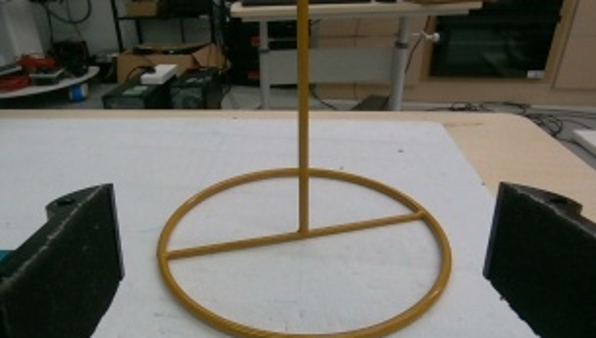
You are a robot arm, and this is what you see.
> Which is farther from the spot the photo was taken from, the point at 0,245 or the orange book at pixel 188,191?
Can't see any orange book.
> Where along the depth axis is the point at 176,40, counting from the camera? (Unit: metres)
3.20
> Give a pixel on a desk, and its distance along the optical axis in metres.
333,12, 1.36 m
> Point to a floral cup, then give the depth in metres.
Not found.
